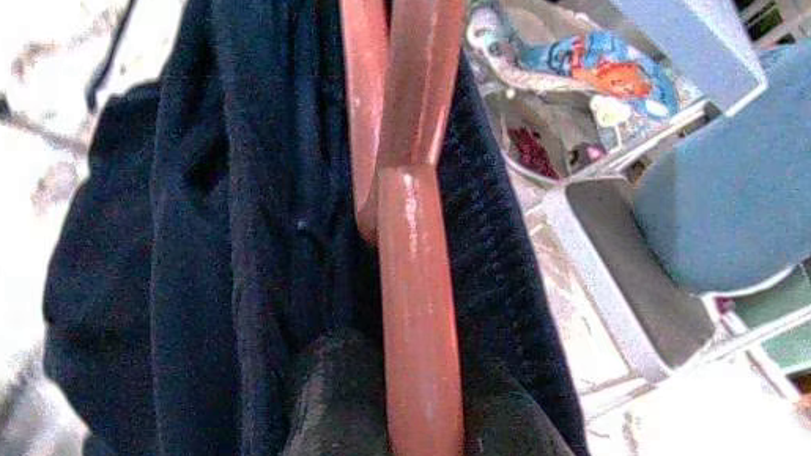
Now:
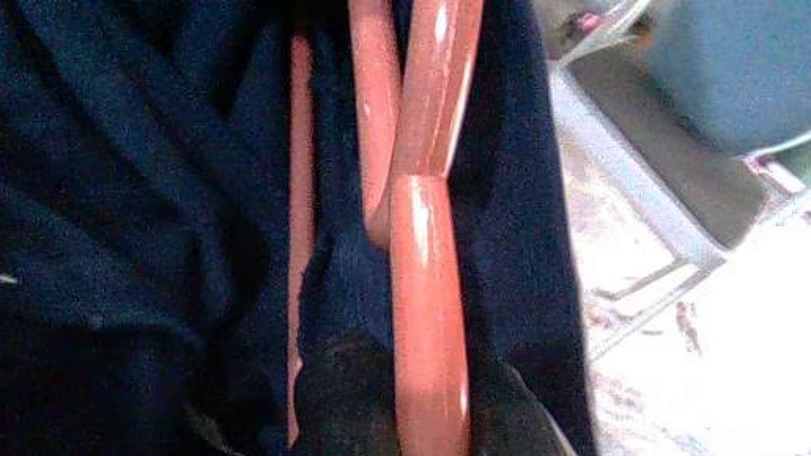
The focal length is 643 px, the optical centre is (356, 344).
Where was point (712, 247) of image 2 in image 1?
[659, 362]
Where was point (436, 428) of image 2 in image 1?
moved
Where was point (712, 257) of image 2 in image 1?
[658, 371]
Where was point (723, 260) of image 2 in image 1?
[667, 375]
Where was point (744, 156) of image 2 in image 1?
[702, 295]
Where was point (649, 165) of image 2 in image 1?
[620, 282]
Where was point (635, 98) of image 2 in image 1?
[618, 225]
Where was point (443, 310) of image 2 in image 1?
moved
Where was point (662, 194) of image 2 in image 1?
[626, 308]
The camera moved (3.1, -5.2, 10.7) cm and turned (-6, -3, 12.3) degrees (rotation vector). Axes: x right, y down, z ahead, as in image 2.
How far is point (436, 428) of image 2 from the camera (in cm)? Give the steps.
Same point in image 1: it moved, so can't triangulate
Estimated depth ≈ 7.0 cm
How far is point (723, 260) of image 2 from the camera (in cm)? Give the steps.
Same point in image 1: (667, 375)
Lens distortion: small
Without the rotation = (667, 375) rotated by (6, 3, -12.3) degrees = (704, 235)
Parallax in y = 235 − 260 = -25 px
Pixels from centre = 235 − 344 = -109 px
Depth = (focal length × move down − pixels from centre × move ahead) / parallax = (643 × (-5.2) − (-109) × 10.7) / (-25) = (-3343.6 − (-1166.3)) / (-25) = -2177.3 / (-25) = 87.1 cm
